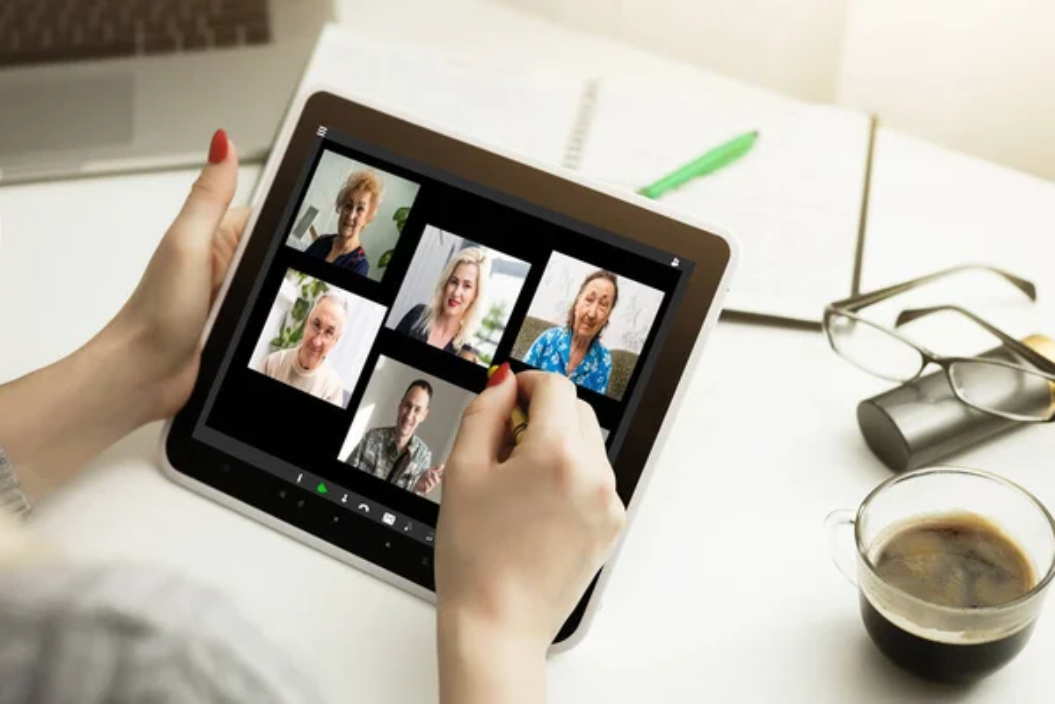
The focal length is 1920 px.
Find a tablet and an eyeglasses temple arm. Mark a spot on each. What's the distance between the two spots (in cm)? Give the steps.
Tablet: pixel (426, 328), depth ≈ 98.4 cm
Eyeglasses temple arm: pixel (929, 278), depth ≈ 108.5 cm
Difference across the image ≈ 28.1 cm
Depth difference = 108.5 - 98.4 = 10.1 cm
Straight-line distance = sqrt(difference across the image^2 + depth difference^2) = sqrt(28.1^2 + 10.1^2) = 29.9 cm
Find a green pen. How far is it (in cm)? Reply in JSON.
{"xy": [702, 164], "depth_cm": 116.4}
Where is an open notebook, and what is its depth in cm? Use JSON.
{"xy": [647, 145], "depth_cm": 119.4}
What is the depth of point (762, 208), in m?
1.145
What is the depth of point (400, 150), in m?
1.000
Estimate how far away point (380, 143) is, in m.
1.002
